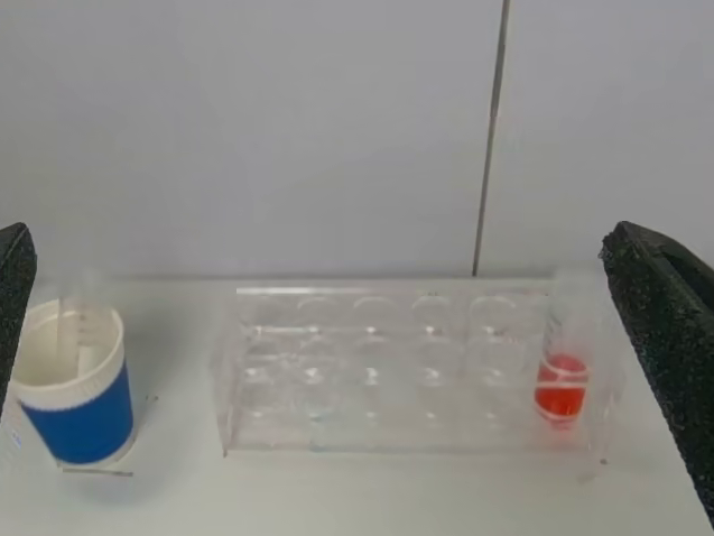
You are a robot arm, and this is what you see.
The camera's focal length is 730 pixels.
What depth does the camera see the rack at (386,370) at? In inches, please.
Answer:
roughly 18.7 inches
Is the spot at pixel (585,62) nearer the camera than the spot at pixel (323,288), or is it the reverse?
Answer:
the spot at pixel (585,62)
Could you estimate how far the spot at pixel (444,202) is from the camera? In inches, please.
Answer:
roughly 22.3 inches
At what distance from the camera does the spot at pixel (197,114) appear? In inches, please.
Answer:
roughly 20.2 inches
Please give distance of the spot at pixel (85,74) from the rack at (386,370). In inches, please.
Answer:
roughly 11.6 inches
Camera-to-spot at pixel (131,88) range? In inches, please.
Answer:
roughly 19.7 inches
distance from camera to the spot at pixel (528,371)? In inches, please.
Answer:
roughly 18.1 inches
